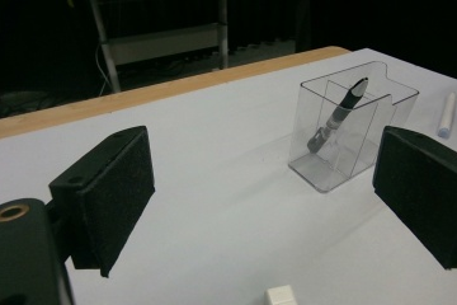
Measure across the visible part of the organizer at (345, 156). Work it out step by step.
Physical span ~ 16.5 cm
Edge pixels: (299, 174), (383, 63)
Span in the image = sqrt((383 - 299)**2 + (174 - 63)**2) = 139 px
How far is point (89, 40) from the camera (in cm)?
157.6
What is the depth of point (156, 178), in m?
0.307
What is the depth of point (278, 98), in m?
0.461
